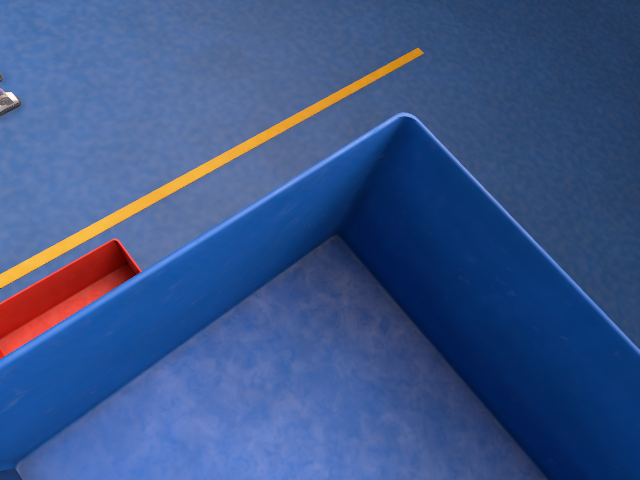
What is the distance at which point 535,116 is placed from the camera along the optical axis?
3.088 metres

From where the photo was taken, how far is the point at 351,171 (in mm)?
859

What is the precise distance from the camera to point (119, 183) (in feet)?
7.316

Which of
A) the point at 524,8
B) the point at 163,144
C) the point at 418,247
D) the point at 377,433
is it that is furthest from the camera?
the point at 524,8

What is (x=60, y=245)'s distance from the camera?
2042mm

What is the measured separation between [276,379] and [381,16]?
9.540 feet

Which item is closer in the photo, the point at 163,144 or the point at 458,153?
the point at 163,144

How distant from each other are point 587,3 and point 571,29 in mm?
457

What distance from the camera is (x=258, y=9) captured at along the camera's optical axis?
9.581 ft

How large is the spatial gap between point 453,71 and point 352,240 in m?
2.365

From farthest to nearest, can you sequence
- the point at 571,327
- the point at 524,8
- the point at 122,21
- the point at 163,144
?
the point at 524,8 → the point at 122,21 → the point at 163,144 → the point at 571,327

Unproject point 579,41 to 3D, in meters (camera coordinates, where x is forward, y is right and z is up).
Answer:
(3.548, 2.112, 1.616)

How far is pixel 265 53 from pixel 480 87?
1518 millimetres

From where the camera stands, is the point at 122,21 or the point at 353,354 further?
the point at 122,21

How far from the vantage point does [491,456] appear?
1122 millimetres

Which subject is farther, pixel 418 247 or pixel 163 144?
pixel 163 144

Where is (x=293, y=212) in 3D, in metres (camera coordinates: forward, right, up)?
(0.813, -0.049, 0.051)

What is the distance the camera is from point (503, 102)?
3074 millimetres

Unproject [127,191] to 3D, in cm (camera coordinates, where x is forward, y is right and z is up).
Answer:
(222.2, -98.1, 24.7)

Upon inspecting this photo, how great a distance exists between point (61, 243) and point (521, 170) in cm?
270.2

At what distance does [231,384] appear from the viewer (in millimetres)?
1056

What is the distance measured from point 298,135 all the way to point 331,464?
1.939 metres

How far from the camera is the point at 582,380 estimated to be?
836 mm
